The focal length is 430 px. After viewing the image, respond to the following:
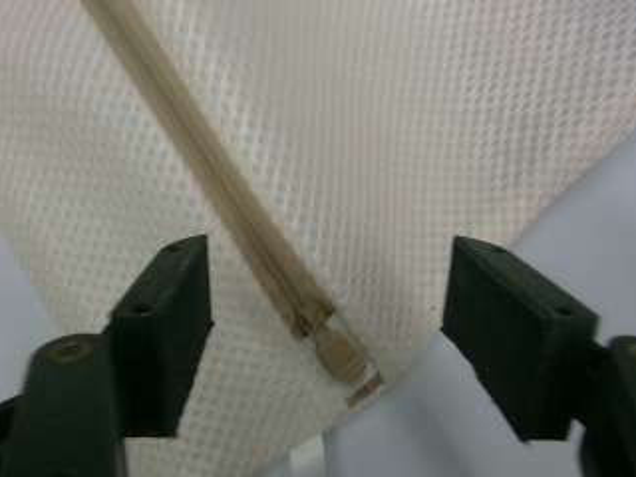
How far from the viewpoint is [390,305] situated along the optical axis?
0.137m

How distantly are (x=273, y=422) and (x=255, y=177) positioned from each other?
2.97 inches

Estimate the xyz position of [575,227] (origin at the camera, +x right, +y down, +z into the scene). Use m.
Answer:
(0.085, -0.004, 0.148)

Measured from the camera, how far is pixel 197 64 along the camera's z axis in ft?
0.450

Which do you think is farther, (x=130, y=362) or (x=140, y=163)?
(x=140, y=163)

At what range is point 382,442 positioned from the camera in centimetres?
13.4

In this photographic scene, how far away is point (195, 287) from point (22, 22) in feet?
0.406

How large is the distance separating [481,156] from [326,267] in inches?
2.54

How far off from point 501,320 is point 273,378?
0.073 m

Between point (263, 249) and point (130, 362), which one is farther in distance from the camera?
point (263, 249)

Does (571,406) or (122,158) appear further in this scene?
(122,158)

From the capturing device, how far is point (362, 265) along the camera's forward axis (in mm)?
137

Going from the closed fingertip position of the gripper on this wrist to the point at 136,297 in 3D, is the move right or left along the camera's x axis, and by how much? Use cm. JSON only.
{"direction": "left", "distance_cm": 3.1}

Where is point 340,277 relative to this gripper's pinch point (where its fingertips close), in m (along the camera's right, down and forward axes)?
(0.005, 0.006, 0.022)

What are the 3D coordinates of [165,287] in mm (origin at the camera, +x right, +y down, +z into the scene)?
(-25, 8, 70)

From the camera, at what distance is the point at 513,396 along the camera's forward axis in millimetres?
82

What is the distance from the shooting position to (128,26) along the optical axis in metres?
0.137

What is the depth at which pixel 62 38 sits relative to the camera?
136 millimetres

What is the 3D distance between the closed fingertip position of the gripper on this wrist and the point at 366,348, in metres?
0.037

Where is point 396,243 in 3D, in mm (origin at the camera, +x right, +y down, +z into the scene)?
(25, 2, 141)

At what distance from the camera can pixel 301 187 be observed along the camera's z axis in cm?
13.7

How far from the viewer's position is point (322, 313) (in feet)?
0.432

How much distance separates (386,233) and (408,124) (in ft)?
0.127

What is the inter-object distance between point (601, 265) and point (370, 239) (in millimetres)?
77

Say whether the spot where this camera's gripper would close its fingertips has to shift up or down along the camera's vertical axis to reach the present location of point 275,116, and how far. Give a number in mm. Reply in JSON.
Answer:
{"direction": "up", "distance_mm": 46}
